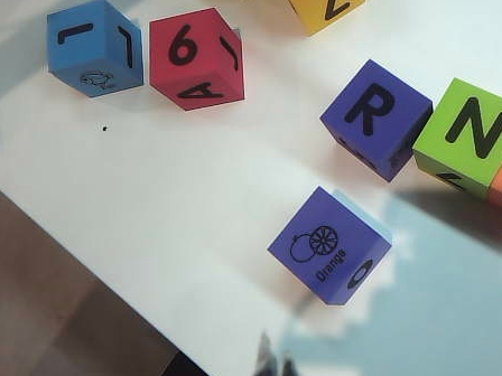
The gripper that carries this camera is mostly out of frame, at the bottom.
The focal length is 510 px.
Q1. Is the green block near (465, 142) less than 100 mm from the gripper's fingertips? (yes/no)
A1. No

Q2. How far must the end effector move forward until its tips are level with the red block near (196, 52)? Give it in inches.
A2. 11.6 in

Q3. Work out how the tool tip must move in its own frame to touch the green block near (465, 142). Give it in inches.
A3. Right: 3.5 in, then down: 2.4 in, then forward: 8.3 in

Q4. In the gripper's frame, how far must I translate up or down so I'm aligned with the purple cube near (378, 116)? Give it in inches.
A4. Down: 2.2 in

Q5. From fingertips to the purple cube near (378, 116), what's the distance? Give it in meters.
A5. 0.242 m

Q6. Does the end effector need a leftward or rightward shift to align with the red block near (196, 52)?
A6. Left

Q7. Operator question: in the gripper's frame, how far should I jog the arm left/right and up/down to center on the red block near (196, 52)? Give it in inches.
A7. Left: 3.6 in, then down: 1.4 in

